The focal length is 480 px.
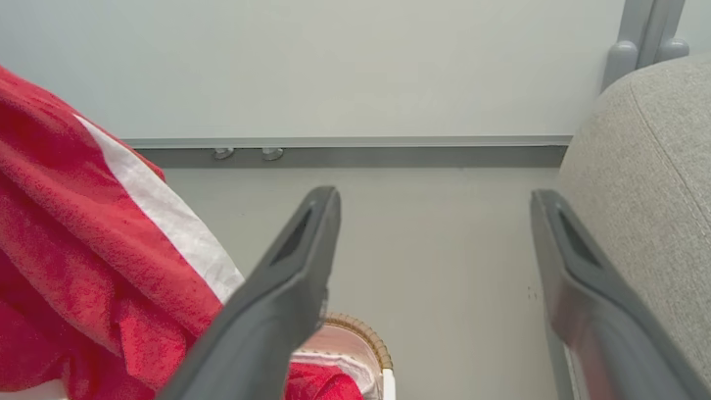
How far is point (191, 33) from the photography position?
2.558 ft

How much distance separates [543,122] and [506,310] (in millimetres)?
324

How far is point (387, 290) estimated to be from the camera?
2.277ft

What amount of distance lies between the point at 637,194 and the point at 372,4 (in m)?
0.497

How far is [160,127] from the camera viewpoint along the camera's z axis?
912mm

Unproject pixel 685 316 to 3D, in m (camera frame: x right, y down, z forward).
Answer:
(0.184, 0.065, 0.249)

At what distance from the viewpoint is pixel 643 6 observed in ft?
2.046

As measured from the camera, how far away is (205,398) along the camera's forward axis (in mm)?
69

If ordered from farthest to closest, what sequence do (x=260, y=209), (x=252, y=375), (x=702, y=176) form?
1. (x=260, y=209)
2. (x=702, y=176)
3. (x=252, y=375)

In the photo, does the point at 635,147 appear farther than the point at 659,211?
Yes

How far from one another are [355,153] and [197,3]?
37.5 centimetres

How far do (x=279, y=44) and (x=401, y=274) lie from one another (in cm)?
39.6

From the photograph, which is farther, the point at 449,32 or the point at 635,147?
the point at 449,32

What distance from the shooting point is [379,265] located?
28.92 inches

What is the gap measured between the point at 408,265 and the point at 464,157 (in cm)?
28.2

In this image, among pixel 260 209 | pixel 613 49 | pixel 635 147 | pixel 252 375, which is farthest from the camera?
pixel 260 209

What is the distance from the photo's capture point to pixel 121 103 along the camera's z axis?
0.891 meters

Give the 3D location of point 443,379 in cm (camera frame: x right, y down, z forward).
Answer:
(10.6, 21.8, 57.9)

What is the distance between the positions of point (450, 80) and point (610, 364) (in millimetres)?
723

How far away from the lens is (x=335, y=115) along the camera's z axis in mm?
828

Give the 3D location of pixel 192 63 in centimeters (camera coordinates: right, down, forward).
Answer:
(-25.9, -22.0, 81.2)

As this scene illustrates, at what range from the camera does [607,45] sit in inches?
26.19

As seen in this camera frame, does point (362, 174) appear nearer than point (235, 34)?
No
